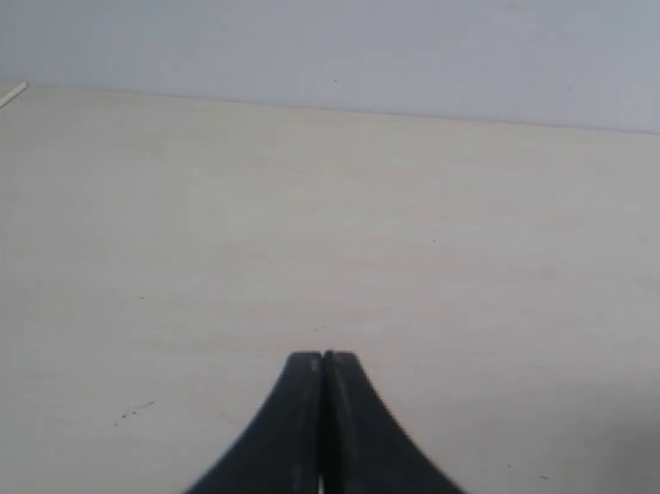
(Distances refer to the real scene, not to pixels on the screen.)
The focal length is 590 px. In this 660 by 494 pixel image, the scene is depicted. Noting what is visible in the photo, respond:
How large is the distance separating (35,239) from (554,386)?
37.0 cm

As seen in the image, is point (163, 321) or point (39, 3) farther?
point (39, 3)

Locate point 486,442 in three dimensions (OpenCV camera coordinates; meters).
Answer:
(0.083, 0.104, 0.320)

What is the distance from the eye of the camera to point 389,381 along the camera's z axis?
350 mm

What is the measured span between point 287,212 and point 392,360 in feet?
0.58

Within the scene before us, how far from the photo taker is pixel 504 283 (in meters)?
0.43

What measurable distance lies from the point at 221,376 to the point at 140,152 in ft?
0.96

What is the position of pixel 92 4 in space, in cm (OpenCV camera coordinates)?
(-24.3, -24.9, 60.6)

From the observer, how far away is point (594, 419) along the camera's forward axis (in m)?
0.34

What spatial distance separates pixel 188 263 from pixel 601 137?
470 millimetres

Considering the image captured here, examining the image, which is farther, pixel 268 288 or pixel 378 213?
pixel 378 213

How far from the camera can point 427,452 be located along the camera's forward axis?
0.31 meters

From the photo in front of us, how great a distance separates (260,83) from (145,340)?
377 mm

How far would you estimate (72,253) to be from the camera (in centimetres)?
42.7

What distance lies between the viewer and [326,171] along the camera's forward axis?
21.69 inches

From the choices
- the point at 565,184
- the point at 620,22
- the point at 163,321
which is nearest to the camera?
the point at 163,321

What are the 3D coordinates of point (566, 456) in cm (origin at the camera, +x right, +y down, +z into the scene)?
(12.4, 10.9, 31.7)

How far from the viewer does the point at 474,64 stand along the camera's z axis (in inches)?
24.96

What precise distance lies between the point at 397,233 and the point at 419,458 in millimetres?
399

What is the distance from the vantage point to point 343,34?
61.7 centimetres

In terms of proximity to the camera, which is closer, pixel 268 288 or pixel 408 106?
pixel 268 288

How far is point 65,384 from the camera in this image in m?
0.33

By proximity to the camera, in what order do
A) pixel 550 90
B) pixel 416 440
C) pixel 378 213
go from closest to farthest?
pixel 416 440 < pixel 378 213 < pixel 550 90
